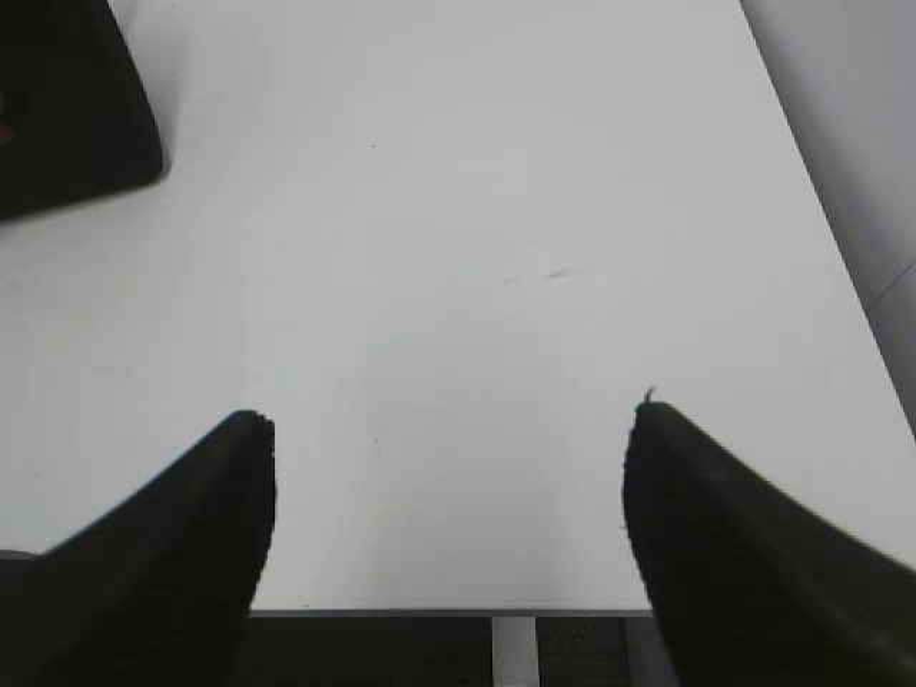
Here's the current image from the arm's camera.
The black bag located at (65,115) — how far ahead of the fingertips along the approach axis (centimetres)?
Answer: 27.5
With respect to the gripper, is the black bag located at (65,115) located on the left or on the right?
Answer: left
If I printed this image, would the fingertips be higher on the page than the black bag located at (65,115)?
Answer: no
